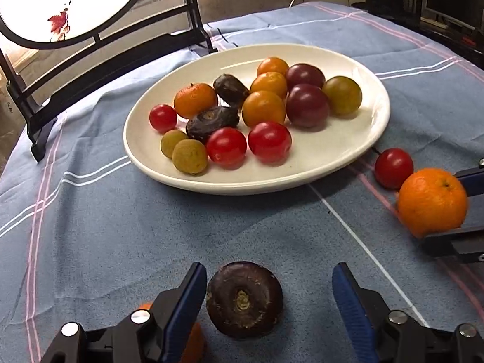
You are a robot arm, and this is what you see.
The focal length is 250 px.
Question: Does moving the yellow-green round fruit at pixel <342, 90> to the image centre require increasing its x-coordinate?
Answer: no

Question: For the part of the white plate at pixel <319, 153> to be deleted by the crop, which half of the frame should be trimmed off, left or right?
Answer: right

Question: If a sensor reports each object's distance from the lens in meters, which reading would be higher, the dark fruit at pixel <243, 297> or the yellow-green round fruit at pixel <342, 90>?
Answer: the yellow-green round fruit

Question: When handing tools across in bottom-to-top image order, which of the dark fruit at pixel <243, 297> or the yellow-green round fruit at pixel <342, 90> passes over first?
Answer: the dark fruit

